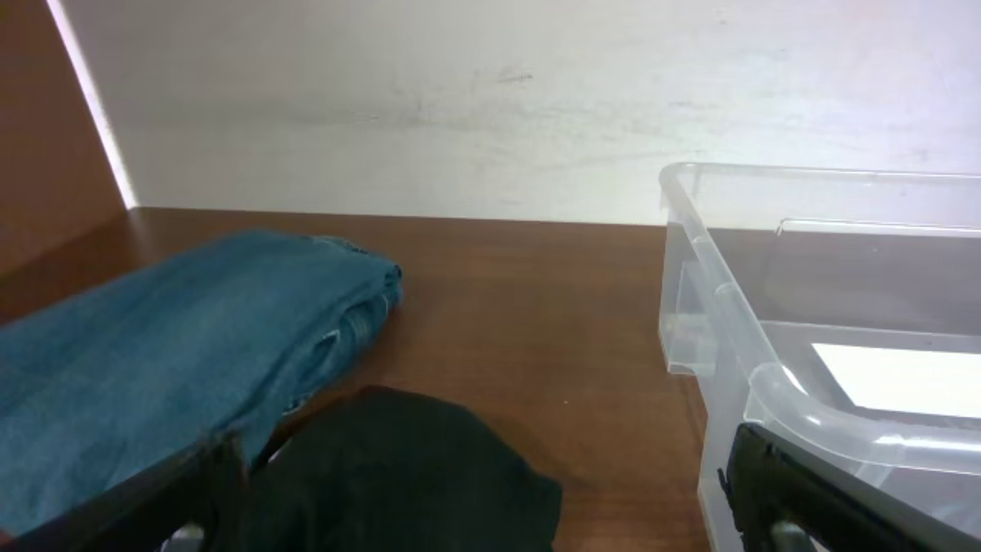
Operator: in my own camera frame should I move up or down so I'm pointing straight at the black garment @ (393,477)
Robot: Down in the wrist-cam view.
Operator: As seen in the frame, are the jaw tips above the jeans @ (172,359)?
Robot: No.
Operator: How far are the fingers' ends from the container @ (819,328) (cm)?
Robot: Close to 42 centimetres.
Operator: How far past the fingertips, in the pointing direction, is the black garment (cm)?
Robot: Looks like 11 centimetres.
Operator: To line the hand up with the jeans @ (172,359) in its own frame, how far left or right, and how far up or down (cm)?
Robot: Aligning the claw with the jeans @ (172,359) in the gripper's frame takes 19 centimetres left and 10 centimetres down.
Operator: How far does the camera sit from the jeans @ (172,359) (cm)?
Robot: Around 30 centimetres.
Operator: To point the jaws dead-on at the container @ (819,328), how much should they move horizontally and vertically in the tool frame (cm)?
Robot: It's 27 centimetres right and 15 centimetres down in the gripper's frame.
